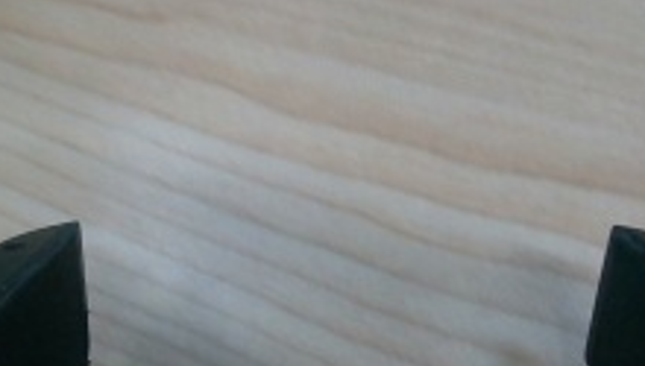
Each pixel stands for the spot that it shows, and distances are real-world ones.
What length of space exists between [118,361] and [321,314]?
36 millimetres

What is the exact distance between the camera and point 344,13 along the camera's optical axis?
0.528ft

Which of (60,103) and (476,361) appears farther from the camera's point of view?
(60,103)

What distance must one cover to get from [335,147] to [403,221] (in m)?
0.02

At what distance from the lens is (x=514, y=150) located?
13.7 cm

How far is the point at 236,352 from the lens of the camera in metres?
0.11

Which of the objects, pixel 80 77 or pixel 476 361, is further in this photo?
pixel 80 77

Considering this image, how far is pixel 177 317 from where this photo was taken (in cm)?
11.2

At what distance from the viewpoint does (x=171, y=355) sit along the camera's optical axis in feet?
0.35

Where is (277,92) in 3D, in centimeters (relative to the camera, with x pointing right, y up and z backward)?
(-1.0, 2.0, -14.5)

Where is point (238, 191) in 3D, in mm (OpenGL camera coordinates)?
(-17, -2, -128)

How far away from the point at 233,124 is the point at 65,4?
2.38 inches

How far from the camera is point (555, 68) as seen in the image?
151 mm

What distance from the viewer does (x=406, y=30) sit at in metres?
0.16

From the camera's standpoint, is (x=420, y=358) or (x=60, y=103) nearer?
(x=420, y=358)

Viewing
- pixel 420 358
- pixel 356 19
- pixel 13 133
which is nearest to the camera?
pixel 420 358

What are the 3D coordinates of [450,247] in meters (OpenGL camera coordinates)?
(0.024, -0.012, -0.123)

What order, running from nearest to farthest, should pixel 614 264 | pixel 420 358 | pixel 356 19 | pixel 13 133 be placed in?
pixel 614 264
pixel 420 358
pixel 13 133
pixel 356 19

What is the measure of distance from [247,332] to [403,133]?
0.06m

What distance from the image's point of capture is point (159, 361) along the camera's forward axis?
107 millimetres

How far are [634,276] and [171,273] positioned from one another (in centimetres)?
7.6

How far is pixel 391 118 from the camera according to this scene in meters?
0.14

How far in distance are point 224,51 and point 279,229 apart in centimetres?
5.2
